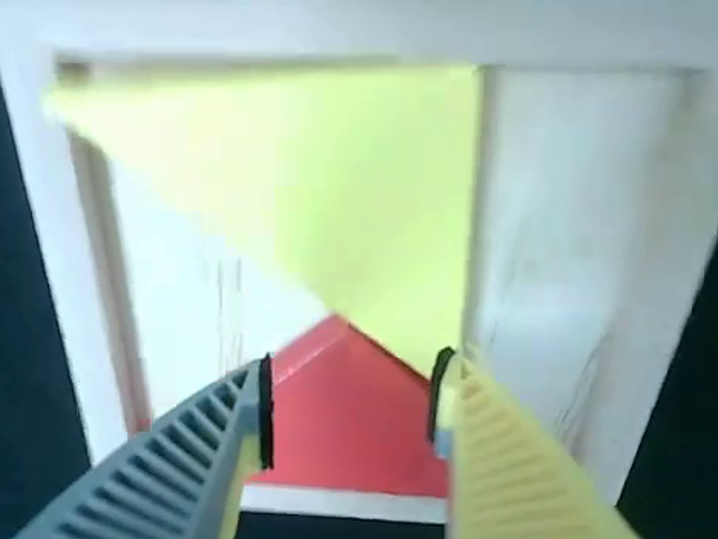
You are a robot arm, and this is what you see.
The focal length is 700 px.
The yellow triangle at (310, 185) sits 12.7 cm from the camera.
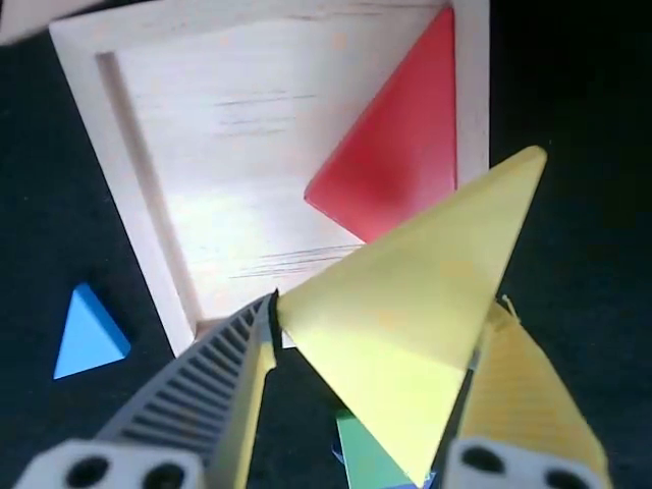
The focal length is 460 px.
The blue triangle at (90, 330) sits 17.8 cm from the camera.
